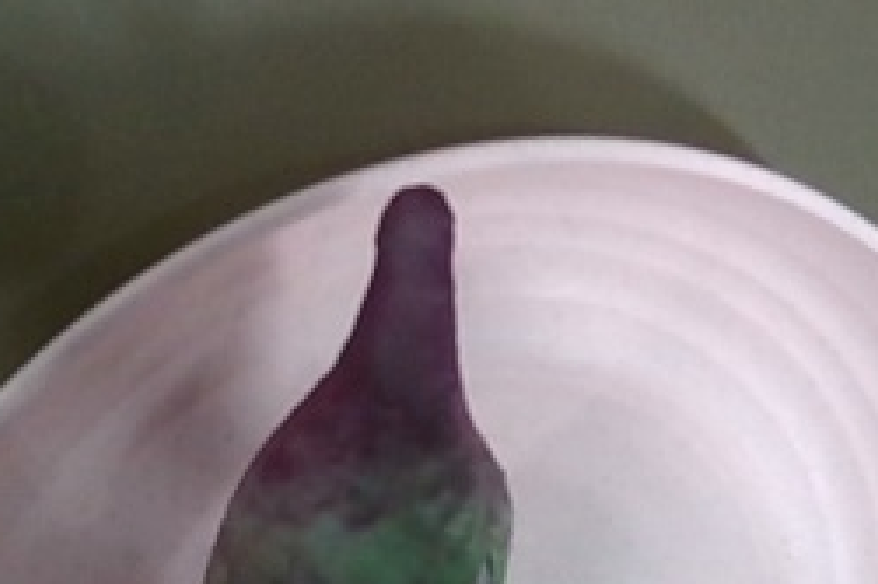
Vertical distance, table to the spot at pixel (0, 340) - 0.0 centimeters
